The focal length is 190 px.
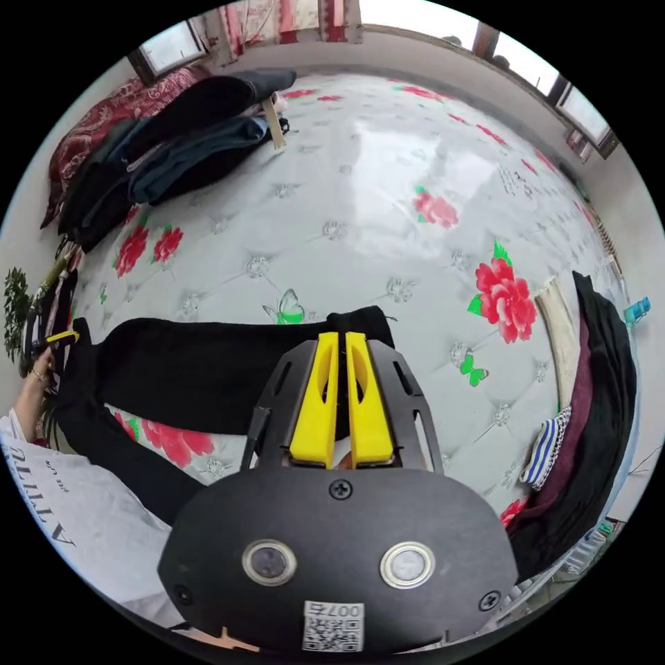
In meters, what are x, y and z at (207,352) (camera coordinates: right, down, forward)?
(-0.167, 0.016, 0.225)

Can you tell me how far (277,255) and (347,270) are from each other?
0.100 metres

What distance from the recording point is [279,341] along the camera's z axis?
0.742ft

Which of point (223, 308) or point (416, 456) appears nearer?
point (416, 456)

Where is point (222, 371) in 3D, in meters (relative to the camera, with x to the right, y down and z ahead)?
(-0.140, 0.040, 0.220)

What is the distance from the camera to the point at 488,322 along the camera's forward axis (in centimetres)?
23.0

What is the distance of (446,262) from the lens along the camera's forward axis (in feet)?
0.795

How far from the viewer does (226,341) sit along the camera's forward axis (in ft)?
0.747

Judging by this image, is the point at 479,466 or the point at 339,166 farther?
the point at 339,166

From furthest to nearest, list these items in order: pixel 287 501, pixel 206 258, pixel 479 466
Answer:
pixel 206 258 → pixel 479 466 → pixel 287 501

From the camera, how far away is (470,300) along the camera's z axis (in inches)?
9.24

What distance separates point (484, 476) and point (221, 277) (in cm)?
49.9

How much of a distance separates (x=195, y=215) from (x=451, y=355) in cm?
49.1

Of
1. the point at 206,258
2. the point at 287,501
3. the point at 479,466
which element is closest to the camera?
the point at 287,501

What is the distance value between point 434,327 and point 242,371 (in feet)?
0.808

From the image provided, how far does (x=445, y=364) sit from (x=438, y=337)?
1.40 inches

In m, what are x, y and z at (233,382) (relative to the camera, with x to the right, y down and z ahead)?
(-0.124, 0.051, 0.217)

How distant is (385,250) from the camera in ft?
0.805

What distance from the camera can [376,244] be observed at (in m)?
0.247

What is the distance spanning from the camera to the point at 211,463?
0.687 ft

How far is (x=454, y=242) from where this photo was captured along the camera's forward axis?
247 mm

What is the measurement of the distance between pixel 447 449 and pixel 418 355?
0.449 ft
